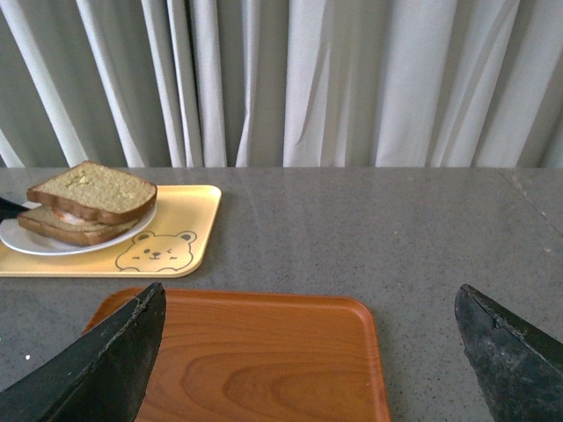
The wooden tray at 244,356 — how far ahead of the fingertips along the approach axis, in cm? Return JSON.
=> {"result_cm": 15.6}
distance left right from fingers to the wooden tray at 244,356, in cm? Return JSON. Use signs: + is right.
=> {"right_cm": -4.5}
